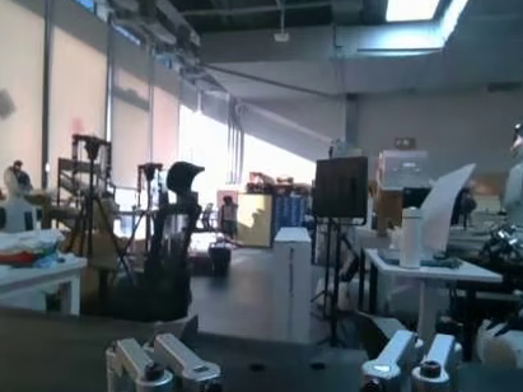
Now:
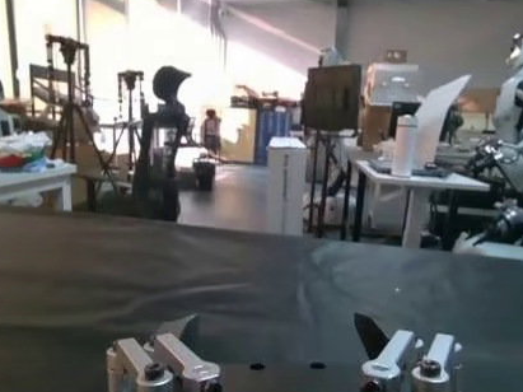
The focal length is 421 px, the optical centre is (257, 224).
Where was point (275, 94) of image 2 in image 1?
[290, 181]
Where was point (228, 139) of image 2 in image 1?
[244, 223]
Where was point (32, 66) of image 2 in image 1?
[60, 160]
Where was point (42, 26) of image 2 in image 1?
[73, 122]
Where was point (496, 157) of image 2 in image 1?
[511, 242]
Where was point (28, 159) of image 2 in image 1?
[40, 255]
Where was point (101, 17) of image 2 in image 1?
[127, 114]
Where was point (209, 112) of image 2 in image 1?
[226, 198]
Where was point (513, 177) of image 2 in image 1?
out of view
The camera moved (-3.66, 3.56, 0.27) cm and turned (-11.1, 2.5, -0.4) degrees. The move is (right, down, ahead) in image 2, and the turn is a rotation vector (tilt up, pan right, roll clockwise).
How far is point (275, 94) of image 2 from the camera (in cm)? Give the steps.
Same point in image 1: (290, 181)
Lens distortion: small
Without the rotation = (290, 181) rotated by (11.1, -2.5, 0.4) degrees = (273, 96)
Shift in x = 273 - 275 = -2 px, too small to triangulate
Depth ≈ 658.9 cm
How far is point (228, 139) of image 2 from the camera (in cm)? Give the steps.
Same point in image 1: (244, 223)
Lens distortion: small
Without the rotation = (244, 223) rotated by (11.1, -2.5, 0.4) degrees = (225, 140)
Shift in x = 225 - 228 = -3 px, too small to triangulate
Depth ≈ 676.5 cm
